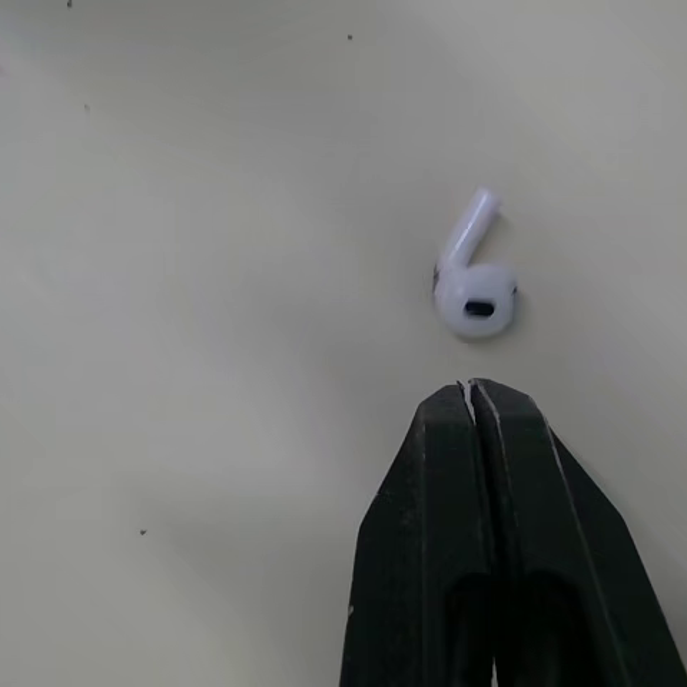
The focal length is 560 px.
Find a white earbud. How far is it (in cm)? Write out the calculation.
Location: (474, 294)
Endpoints: (475, 196), (475, 337)
Size in the image = 337 - 196 = 141 px
Actual size ≈ 3.0 cm
Depth = focal length × actual size / size in the image = 560 × 3.0 / 141 = 11.9 cm
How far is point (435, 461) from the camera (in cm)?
6.9
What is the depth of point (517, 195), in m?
0.120
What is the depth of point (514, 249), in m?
0.118
